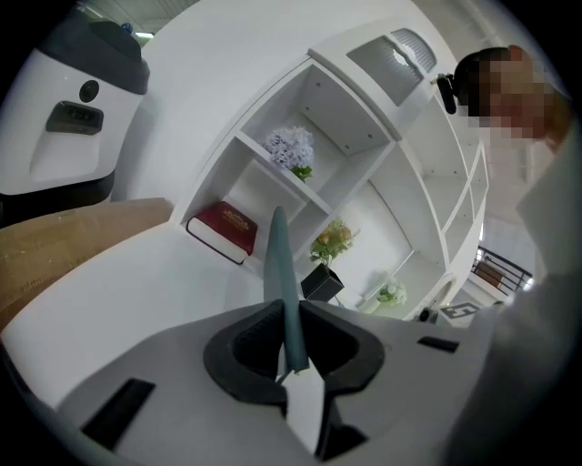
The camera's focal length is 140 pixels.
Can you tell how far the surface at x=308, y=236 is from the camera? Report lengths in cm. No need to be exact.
32 cm
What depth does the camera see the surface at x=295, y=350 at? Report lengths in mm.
81 mm
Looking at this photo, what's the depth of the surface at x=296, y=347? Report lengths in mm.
83 mm
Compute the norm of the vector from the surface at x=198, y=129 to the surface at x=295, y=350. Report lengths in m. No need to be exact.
0.68 m
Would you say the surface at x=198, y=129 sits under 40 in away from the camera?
yes
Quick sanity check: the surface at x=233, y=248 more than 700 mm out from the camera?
no
